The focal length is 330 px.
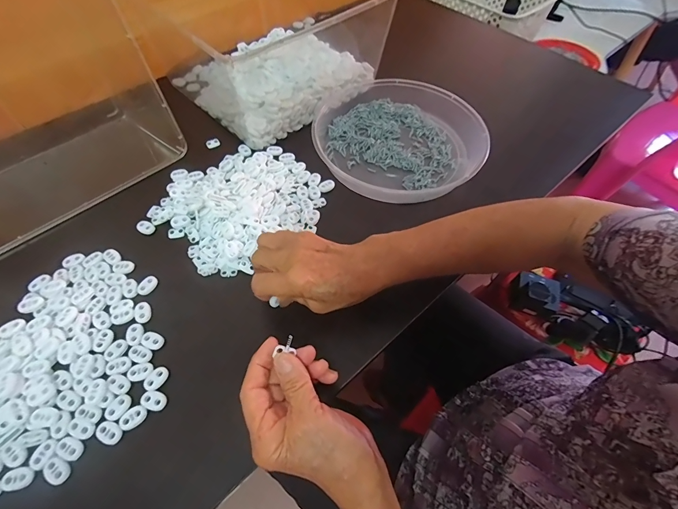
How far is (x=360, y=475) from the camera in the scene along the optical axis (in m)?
0.225

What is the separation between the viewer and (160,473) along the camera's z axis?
274mm

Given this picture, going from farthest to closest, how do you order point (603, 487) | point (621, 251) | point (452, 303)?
point (452, 303) > point (621, 251) > point (603, 487)

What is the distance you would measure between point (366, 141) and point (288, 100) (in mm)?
124

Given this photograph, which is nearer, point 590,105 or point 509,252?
point 509,252

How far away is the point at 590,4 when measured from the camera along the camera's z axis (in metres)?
0.997

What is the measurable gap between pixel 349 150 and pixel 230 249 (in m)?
0.231

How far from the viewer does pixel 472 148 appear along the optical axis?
473mm

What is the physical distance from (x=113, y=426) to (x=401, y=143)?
1.556 ft

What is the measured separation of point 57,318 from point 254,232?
0.213 metres

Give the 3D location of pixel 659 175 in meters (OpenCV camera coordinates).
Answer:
(0.865, -0.215, 0.925)

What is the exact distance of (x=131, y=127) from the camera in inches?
20.18

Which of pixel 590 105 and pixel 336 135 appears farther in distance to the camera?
pixel 590 105

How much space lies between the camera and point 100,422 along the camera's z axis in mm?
282

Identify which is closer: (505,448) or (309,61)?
(505,448)

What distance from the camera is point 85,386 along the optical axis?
29.6cm

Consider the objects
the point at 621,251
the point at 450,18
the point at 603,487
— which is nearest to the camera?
the point at 603,487

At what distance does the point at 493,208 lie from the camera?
323mm

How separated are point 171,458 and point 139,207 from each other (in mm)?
297

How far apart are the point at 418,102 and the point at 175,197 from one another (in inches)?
15.37

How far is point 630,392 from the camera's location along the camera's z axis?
0.257m

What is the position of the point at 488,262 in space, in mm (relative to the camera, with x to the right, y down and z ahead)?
(139, 8, 315)

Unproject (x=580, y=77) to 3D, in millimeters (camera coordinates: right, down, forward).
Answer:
(453, -333, 640)
